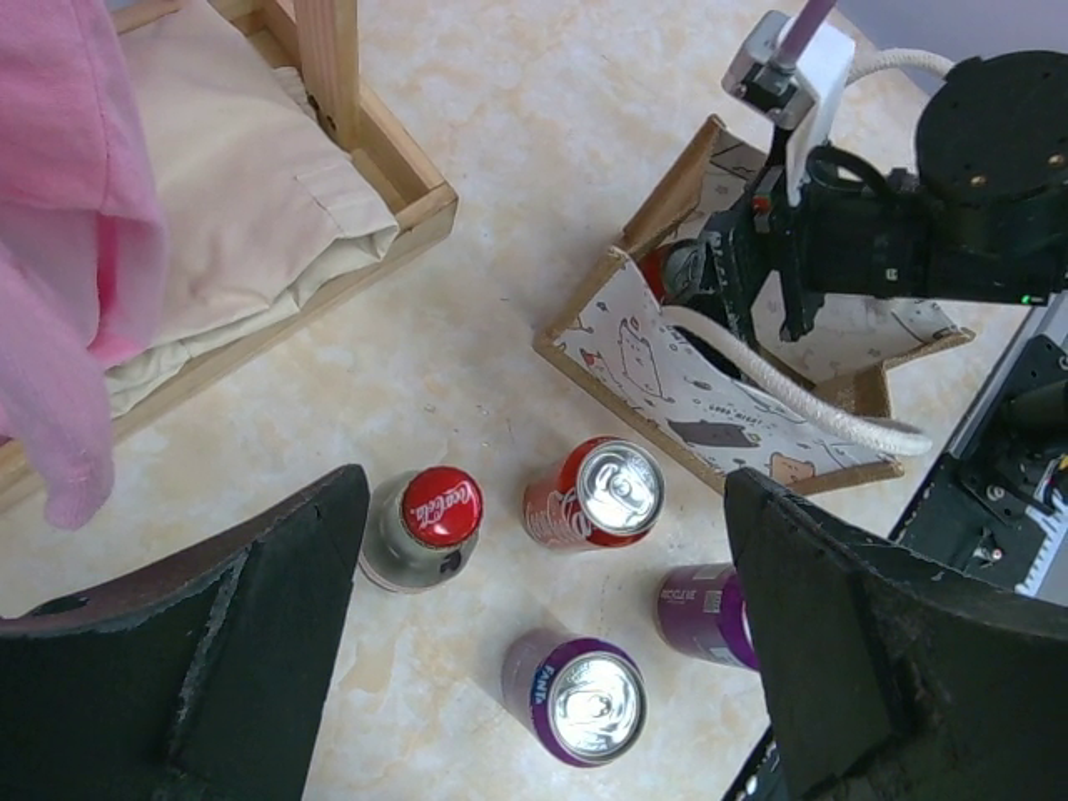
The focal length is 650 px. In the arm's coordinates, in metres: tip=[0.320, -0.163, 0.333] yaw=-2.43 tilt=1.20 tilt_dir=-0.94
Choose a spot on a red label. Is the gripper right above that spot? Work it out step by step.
Red label: at (443, 496)
Where the gripper would land: (461, 571)
Offset right in the image ~ -0.021 m
Offset up in the image ~ 0.009 m
Image right, in the arm's axes = (cos(yaw), sin(yaw)) = (cos(-2.43), sin(-2.43)) = (-0.757, -0.653)
Image up, in the arm's axes = (-sin(yaw), cos(yaw)) = (0.653, -0.757)
Move = offset right * image right + offset up * image up = -0.021 * (-0.757, -0.653) + 0.009 * (0.653, -0.757) = (0.022, 0.007) m
Target = tip + move = (0.320, -0.163) + (0.022, 0.007) = (0.342, -0.156) m
Length of the move = sqrt(0.022**2 + 0.007**2) = 0.023 m
Lined up (within 0.02 m)? 0.023 >= 0.02, so no
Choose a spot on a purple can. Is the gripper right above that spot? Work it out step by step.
Purple can: at (703, 624)
Where the gripper would land: (461, 571)
Offset right in the image ~ 0.146 m
Offset up in the image ~ -0.034 m
Image right, in the arm's axes = (cos(yaw), sin(yaw)) = (cos(-2.43), sin(-2.43)) = (-0.757, -0.653)
Image up, in the arm's axes = (-sin(yaw), cos(yaw)) = (0.653, -0.757)
Move = offset right * image right + offset up * image up = 0.146 * (-0.757, -0.653) + (-0.034) * (0.653, -0.757) = (-0.133, -0.070) m
Target = tip + move = (0.320, -0.163) + (-0.133, -0.070) = (0.187, -0.233) m
Length of the move = sqrt((-0.133)**2 + (-0.070)**2) = 0.150 m
Lined up (within 0.02 m)? 0.150 >= 0.02, so no
